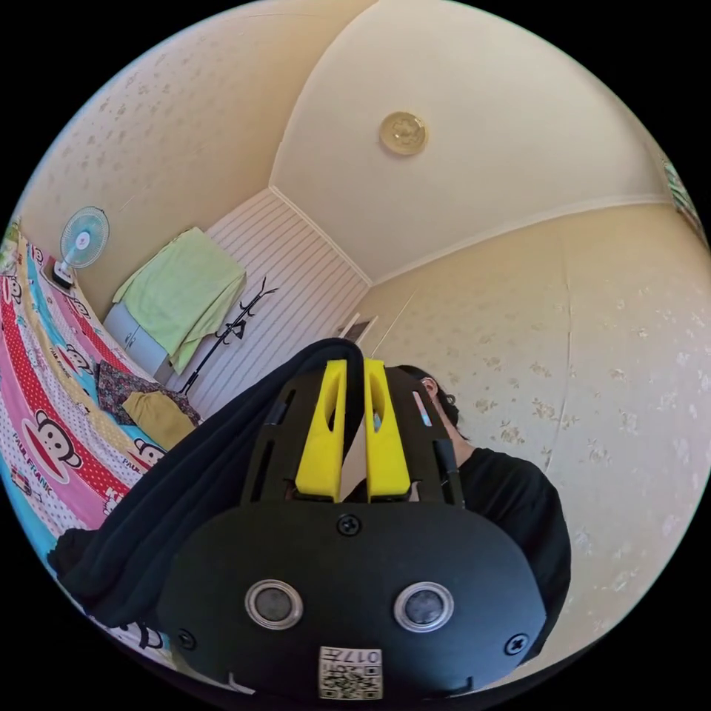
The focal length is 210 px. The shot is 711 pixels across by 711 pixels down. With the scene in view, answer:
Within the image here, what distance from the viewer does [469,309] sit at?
132.4 centimetres

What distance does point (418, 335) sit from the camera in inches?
61.62

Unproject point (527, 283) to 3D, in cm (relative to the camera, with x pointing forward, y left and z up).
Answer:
(104.6, -111.8, 52.4)

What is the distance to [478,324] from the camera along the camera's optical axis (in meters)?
1.19

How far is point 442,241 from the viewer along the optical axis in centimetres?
200.7

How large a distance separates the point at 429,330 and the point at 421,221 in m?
1.38

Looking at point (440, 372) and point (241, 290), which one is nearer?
point (440, 372)

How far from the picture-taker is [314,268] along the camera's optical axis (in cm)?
266.7

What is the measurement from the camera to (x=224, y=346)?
84.16 inches

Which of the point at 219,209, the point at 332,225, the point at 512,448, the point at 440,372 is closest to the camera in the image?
the point at 512,448

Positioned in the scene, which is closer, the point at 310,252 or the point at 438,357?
the point at 438,357

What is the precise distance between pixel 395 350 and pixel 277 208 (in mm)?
2612

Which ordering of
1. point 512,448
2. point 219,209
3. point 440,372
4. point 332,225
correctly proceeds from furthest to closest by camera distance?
point 332,225 → point 219,209 → point 440,372 → point 512,448

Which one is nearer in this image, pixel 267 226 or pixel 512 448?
pixel 512 448

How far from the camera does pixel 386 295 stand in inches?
98.78

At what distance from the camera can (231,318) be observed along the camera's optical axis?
2146 mm

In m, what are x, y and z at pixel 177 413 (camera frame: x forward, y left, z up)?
(0.791, 0.892, -0.249)

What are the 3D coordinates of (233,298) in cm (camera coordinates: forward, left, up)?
(206.7, 140.0, 73.8)

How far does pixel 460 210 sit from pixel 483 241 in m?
0.40

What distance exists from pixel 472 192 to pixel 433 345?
5.154ft

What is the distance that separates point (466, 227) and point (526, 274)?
3.299ft

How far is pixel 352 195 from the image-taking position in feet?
6.58

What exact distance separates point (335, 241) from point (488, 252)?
2115mm
